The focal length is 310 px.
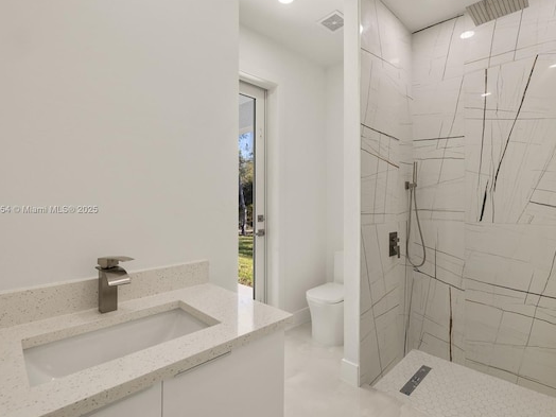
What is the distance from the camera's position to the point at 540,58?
1.88 metres

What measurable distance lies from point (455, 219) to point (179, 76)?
2.11 meters

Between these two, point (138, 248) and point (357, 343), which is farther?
point (357, 343)

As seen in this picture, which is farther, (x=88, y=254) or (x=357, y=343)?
(x=357, y=343)

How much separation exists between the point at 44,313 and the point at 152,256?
396 millimetres

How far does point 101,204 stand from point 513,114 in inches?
98.1

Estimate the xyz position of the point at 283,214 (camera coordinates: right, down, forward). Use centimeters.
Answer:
(6, 6, 293)

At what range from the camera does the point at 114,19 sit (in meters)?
1.27

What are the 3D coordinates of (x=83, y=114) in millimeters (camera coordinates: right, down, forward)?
(-712, -348, 1196)

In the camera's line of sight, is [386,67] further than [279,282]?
No

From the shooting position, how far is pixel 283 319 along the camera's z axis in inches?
42.4

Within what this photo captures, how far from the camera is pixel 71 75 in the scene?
1170mm

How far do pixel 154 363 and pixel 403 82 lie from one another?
2485mm

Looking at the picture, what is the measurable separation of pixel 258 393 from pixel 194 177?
37.8 inches

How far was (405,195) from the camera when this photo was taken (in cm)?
246

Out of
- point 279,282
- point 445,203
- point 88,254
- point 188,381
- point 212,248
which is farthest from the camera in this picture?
point 279,282

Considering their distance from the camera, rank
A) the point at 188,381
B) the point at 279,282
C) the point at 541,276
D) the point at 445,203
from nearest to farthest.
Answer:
the point at 188,381
the point at 541,276
the point at 445,203
the point at 279,282

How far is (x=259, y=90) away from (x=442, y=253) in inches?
84.9

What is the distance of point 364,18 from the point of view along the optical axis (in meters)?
1.99

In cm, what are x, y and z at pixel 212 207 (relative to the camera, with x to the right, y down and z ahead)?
(-32, 0, 158)

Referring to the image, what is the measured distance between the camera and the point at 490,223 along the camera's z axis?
6.90 feet

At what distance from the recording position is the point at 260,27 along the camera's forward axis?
103 inches

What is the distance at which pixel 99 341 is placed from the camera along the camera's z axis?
1097mm
